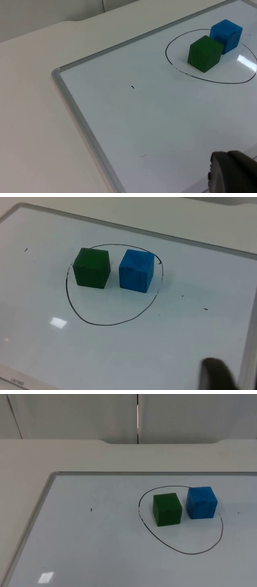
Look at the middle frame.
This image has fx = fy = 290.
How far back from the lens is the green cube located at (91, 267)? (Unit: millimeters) Estimated at 487 mm.
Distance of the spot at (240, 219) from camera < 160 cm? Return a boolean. True
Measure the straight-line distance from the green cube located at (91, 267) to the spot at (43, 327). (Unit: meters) I get 0.126 m.
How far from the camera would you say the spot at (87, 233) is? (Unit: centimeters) 63.8 cm, roughly.
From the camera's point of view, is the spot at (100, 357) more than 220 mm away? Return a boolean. True
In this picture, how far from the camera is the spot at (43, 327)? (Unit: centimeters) Roughly 47.1 cm.
